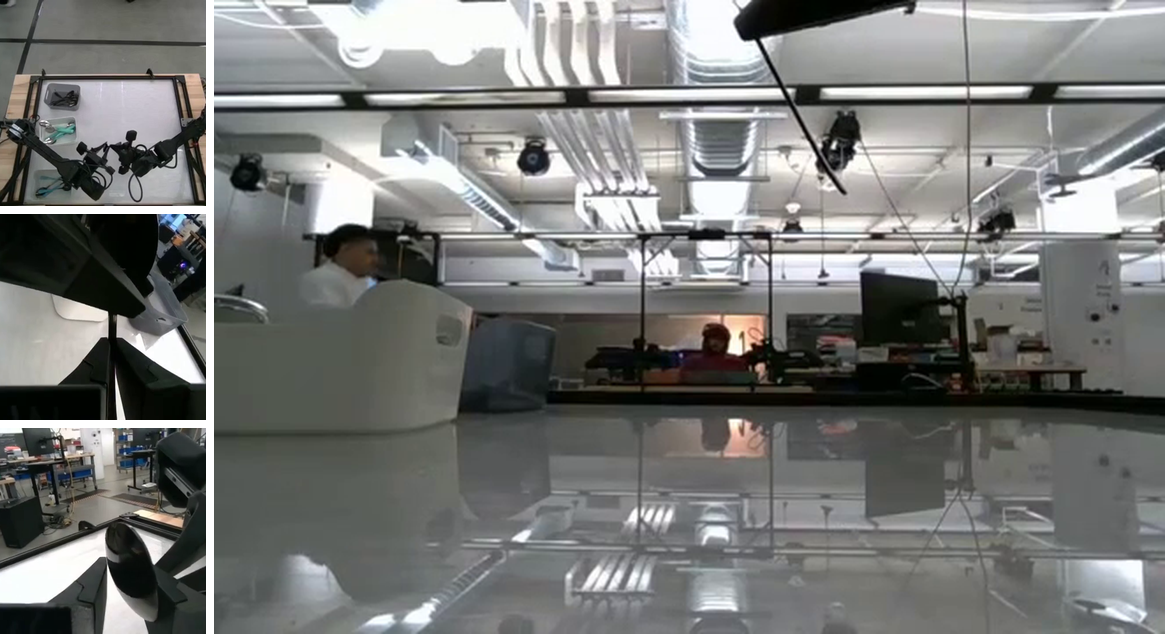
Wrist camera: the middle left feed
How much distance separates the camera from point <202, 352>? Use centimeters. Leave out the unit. 253.5
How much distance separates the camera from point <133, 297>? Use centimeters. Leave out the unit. 8.6
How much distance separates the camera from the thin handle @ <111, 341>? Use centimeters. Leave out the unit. 10.1
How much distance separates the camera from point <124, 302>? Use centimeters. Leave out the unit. 8.8
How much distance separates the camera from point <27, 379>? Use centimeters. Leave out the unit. 25.9
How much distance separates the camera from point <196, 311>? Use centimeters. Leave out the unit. 341.8
